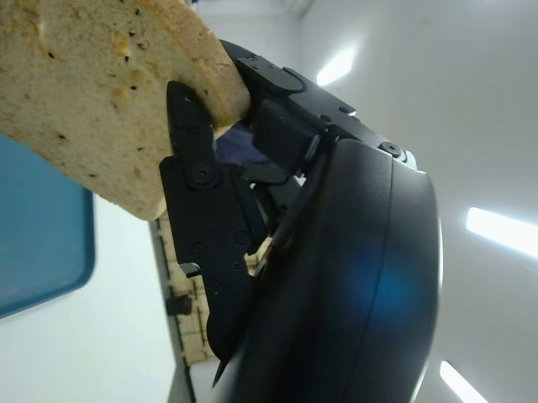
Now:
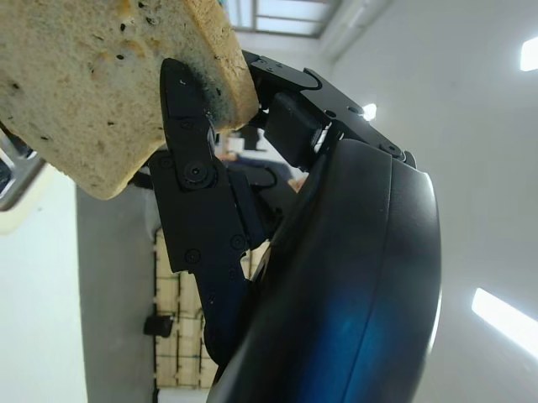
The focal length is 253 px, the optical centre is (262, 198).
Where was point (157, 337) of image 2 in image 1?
[179, 317]
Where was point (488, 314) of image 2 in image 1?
[484, 227]
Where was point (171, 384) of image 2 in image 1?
[200, 358]
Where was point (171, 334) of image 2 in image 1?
[191, 311]
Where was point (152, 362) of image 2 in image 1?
[178, 341]
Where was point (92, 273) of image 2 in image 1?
hidden
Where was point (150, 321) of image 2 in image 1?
[169, 303]
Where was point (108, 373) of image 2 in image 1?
hidden
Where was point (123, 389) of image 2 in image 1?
hidden
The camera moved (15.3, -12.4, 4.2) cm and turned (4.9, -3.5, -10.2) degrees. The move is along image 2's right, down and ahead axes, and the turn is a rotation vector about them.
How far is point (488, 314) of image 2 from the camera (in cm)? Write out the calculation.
Same point in image 1: (484, 227)
Lens distortion: too large to triangulate
Depth ≈ 174.5 cm
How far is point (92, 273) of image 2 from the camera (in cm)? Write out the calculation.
Same point in image 1: hidden, so can't triangulate
Depth ≈ 178.9 cm
